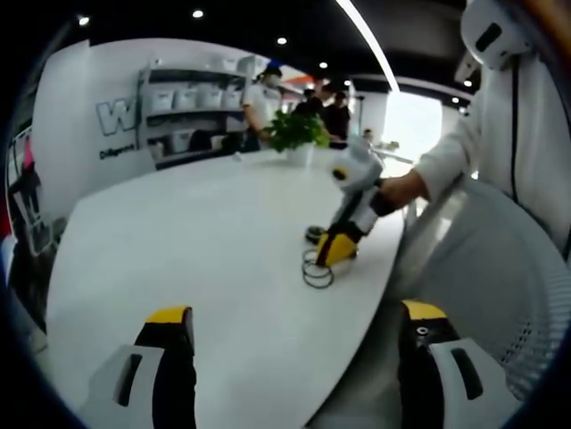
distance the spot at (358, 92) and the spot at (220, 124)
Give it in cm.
410.2 cm or so.
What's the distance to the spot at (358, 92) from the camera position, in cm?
Maybe 429.1 cm.
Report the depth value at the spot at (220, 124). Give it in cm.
That's 250.8 cm.
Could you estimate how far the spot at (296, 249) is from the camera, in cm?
Somewhere near 32.3 cm.
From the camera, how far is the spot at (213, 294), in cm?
Close to 22.0 cm.
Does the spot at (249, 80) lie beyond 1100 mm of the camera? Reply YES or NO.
YES.
